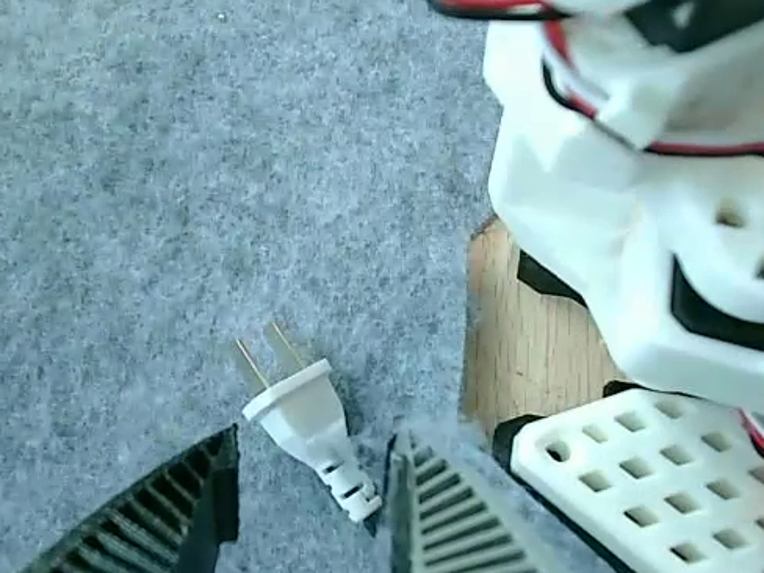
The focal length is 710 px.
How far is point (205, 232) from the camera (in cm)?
20.4
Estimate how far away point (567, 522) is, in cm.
15.9
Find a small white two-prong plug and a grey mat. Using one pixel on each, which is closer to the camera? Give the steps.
Small white two-prong plug: pixel (302, 417), depth ≈ 16.6 cm
Grey mat: pixel (16, 207), depth ≈ 21.8 cm
Compare the depths: 16.6 < 21.8
Closer: small white two-prong plug
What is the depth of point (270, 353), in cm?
18.8
